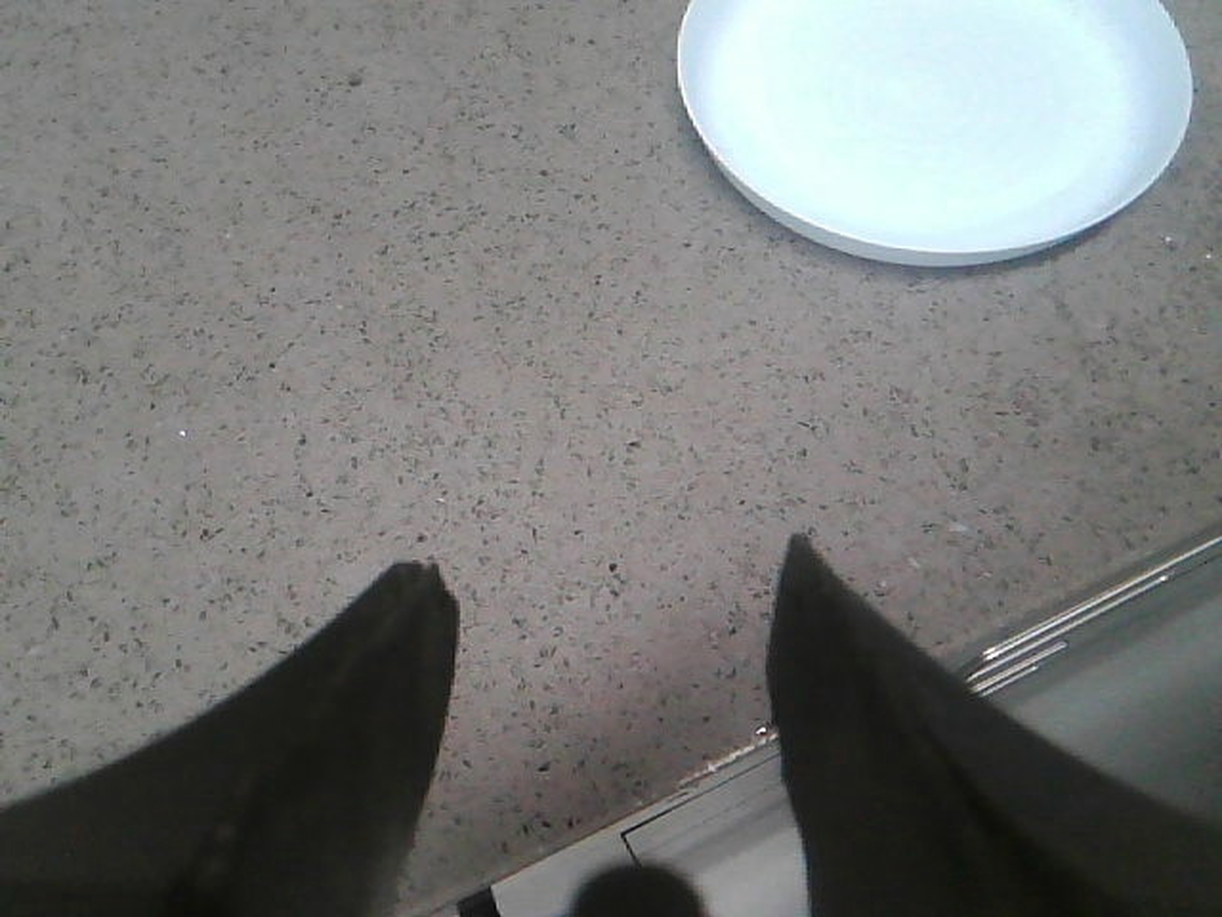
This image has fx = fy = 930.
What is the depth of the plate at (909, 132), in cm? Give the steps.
Real span ≈ 16.5 cm
Opposite edges: (699, 132), (1184, 132)
Apparent span = 1184 − 699 = 485 px
Depth = focal length × real span ÷ apparent span = 930 × 16.5 ÷ 485 = 31.6 cm
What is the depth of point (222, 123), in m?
0.377
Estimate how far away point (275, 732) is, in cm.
7.9
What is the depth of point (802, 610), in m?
0.115
